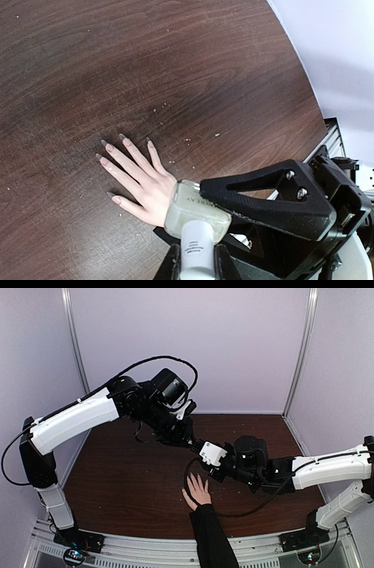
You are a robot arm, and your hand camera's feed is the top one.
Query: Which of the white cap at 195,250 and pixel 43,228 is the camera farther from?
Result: pixel 43,228
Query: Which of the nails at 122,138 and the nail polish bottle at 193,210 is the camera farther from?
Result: the nails
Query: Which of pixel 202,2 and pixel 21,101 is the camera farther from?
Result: pixel 202,2
